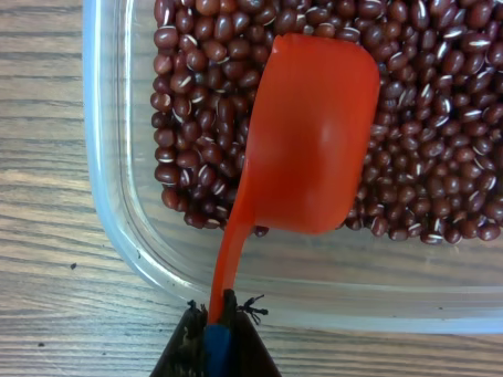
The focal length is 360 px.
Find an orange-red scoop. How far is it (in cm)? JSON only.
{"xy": [318, 88], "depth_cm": 9.9}
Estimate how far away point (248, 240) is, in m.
0.17
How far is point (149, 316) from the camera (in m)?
0.18
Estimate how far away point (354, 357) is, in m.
0.19
